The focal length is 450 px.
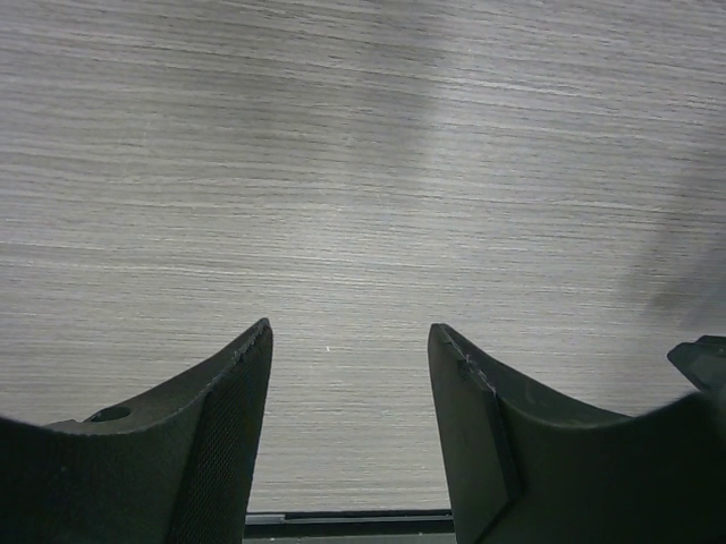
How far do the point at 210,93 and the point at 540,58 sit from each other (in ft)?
0.470

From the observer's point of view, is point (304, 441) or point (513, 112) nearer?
point (513, 112)

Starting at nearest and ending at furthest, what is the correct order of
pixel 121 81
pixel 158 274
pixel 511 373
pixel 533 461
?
pixel 533 461 < pixel 511 373 < pixel 121 81 < pixel 158 274

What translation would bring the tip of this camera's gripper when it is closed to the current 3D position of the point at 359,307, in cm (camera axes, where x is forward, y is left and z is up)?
(10.5, 0.0, -0.1)

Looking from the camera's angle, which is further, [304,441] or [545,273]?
[304,441]

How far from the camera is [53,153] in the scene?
0.636 feet

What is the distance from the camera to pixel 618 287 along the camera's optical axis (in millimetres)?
265

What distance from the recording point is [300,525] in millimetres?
368

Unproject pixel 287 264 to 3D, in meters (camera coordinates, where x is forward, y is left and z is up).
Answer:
(0.235, 0.040, 0.005)

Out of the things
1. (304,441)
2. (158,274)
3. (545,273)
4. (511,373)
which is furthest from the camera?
(304,441)

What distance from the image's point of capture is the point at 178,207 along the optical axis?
0.213 metres

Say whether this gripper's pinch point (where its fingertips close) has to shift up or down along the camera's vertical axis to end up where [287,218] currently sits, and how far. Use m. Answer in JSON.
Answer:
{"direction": "up", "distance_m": 0.046}

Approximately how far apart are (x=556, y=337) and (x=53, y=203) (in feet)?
0.939

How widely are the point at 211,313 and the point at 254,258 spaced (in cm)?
4.3

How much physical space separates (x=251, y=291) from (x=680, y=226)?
0.240m

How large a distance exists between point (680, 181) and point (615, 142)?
4.8 cm

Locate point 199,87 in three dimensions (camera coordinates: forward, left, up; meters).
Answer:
(0.186, 0.069, 0.079)

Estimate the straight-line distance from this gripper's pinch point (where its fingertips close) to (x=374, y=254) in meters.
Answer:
0.092

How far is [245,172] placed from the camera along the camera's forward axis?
0.679 feet

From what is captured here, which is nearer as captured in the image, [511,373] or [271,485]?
[511,373]

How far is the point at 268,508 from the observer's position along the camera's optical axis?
34.9 cm

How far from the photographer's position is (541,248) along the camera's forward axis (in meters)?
0.245

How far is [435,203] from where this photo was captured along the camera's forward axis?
0.735 feet

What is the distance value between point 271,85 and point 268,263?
88 millimetres

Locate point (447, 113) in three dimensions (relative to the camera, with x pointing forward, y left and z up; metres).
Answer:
(0.202, -0.038, 0.073)

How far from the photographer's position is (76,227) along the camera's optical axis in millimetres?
212

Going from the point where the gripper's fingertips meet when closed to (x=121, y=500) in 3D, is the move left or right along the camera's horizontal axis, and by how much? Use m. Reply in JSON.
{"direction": "left", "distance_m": 0.027}
